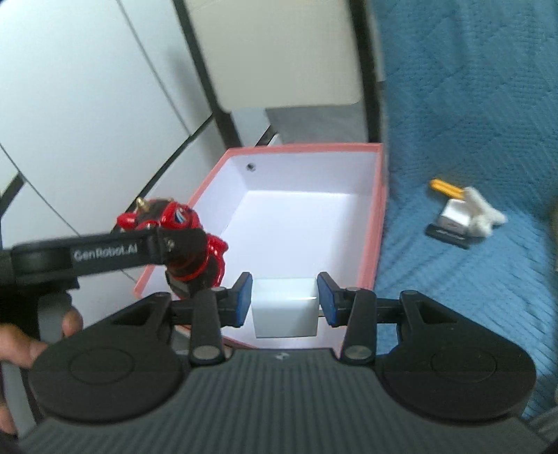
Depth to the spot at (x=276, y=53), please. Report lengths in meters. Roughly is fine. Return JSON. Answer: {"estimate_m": 0.38}
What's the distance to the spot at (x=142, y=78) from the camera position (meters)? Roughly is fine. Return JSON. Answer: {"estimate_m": 0.48}
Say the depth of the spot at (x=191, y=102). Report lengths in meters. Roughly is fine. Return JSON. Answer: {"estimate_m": 0.65}
